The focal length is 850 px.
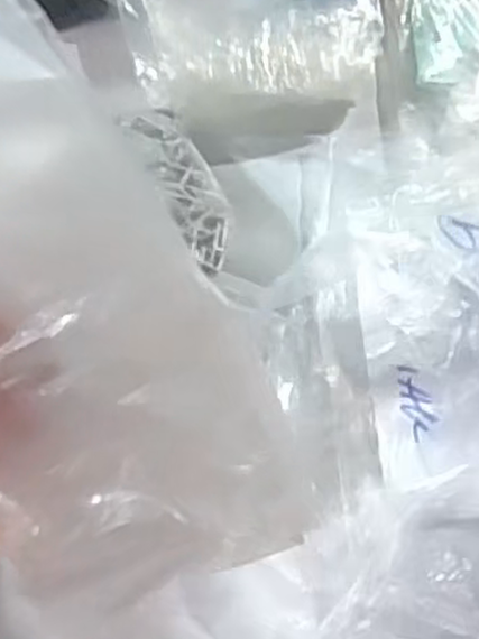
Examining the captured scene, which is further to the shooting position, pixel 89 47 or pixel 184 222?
pixel 89 47

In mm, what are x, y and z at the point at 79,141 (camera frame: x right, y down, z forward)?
(-60, -67, 325)

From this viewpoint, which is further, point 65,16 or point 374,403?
point 65,16

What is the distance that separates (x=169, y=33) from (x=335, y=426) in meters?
0.33

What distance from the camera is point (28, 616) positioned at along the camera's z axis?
51.9 centimetres

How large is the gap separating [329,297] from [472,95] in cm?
21.3

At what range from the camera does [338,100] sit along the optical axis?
2.143ft

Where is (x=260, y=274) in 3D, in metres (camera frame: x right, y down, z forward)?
(0.016, -0.032, 0.604)

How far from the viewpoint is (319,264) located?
592 millimetres

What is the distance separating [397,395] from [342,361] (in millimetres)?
43

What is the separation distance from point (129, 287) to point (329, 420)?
10.01 inches

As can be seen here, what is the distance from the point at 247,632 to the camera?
50.7cm

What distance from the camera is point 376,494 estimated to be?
508 mm

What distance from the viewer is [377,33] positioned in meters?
0.66

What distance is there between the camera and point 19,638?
518 millimetres

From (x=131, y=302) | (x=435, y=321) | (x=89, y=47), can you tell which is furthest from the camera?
(x=89, y=47)

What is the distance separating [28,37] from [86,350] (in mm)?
125

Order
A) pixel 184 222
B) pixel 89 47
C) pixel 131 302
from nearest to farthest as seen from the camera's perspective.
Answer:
pixel 131 302 < pixel 184 222 < pixel 89 47

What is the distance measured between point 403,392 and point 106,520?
27.0cm

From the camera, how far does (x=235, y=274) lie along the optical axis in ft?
1.98

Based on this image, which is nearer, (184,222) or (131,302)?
(131,302)

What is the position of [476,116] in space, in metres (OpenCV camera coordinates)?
(0.182, -0.157, 0.644)

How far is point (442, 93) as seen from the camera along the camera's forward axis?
660 millimetres
